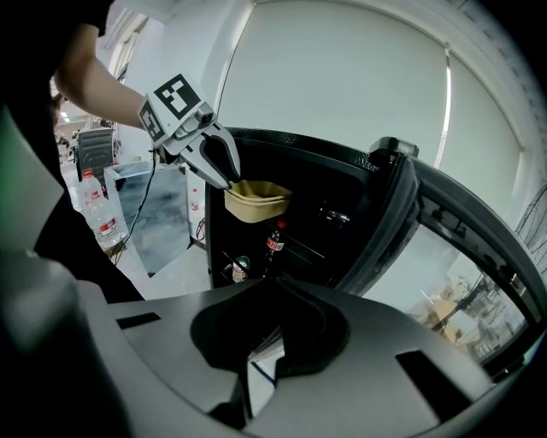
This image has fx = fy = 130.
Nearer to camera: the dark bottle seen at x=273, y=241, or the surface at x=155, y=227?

dark bottle seen at x=273, y=241

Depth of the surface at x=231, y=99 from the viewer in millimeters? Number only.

826

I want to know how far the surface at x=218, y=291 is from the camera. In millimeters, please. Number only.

74

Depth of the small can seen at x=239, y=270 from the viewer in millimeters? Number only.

433

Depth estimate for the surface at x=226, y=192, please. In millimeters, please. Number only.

273

